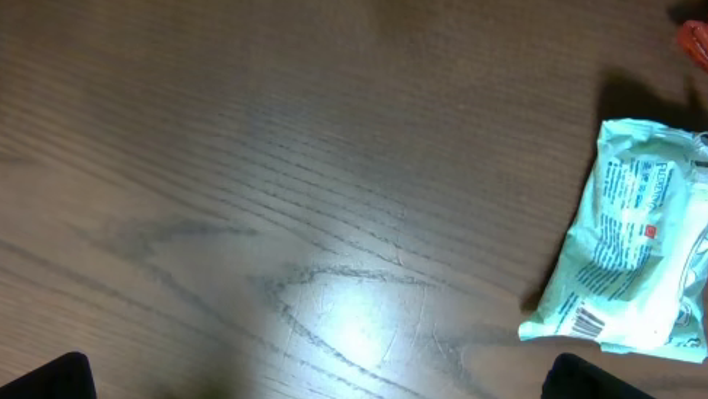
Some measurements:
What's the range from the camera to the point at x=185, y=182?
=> I'd say 27.5 cm.
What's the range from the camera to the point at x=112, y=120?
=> I'd say 27.0 cm.
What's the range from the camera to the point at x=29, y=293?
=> I'd say 31.0 cm.
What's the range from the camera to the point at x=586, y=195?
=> I'd say 24.2 cm.
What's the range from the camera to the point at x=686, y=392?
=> I'd say 27.7 cm.
